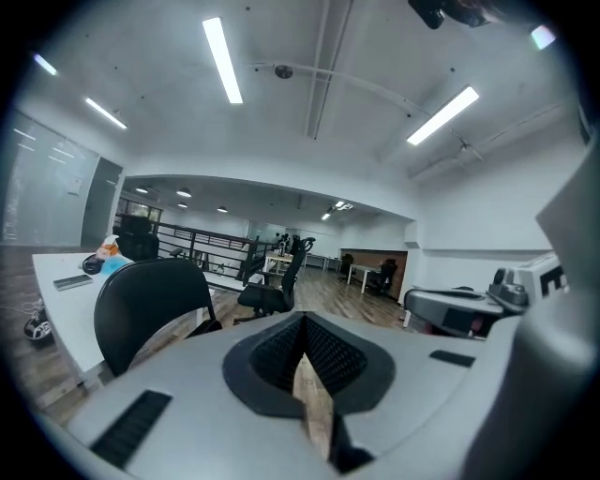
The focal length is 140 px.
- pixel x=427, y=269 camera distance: 2.603 meters
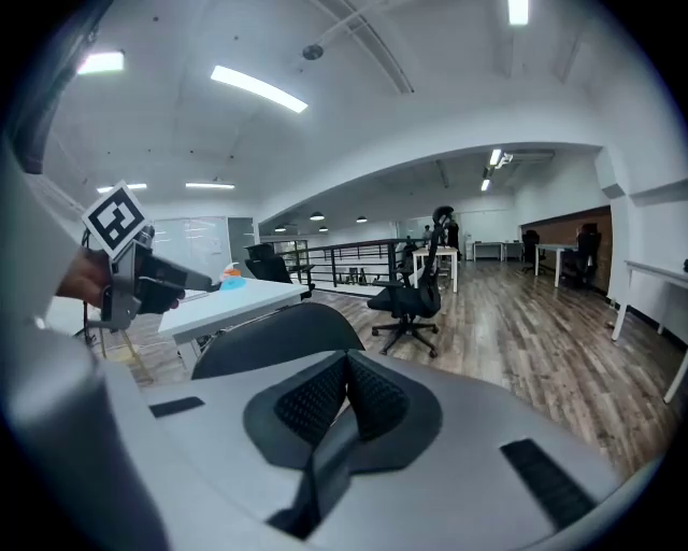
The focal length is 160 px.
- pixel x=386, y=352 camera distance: 1.247 meters
